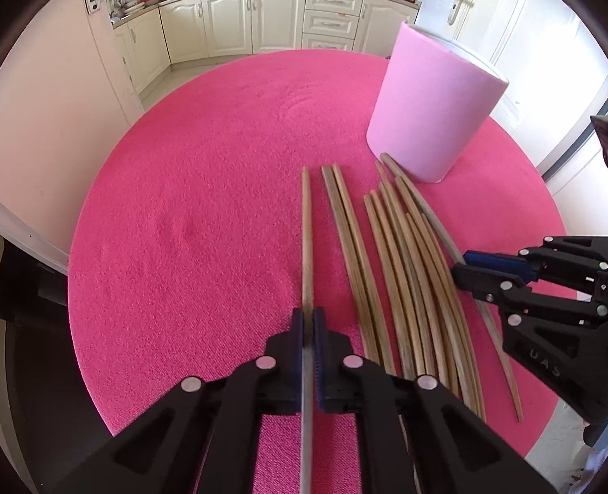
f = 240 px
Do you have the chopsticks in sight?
yes

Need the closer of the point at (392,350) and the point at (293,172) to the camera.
the point at (392,350)

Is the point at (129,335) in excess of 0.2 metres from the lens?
no

